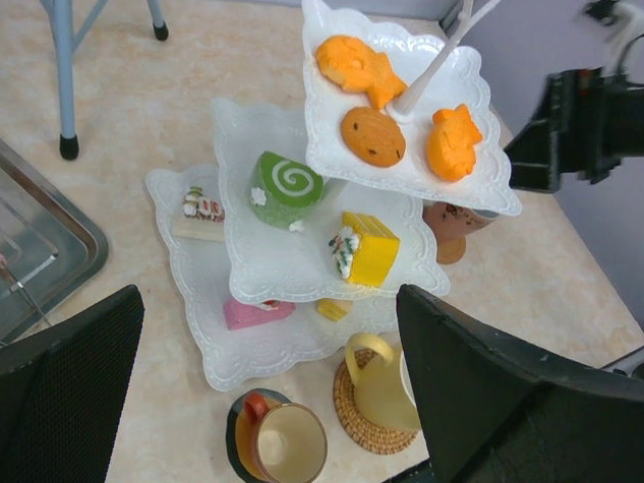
<question>need to line the fingers up with the woven coaster at (360, 422), which way, left or right?</question>
<answer>right</answer>
<question>Should the end effector go left or right so it's aligned with the white three-tier stand at (238, 362)?</question>
<answer>left</answer>
<question>The white three-tier stand at (238, 362): still ahead of the fingertips after they advance 210 millimeters in the direction they face? Write 1 for yes and 0 for no.</question>
<answer>0</answer>
<question>What's the approach-axis offset to the woven coaster at (360, 422) from the fingertips?</question>
<answer>64 millimeters</answer>
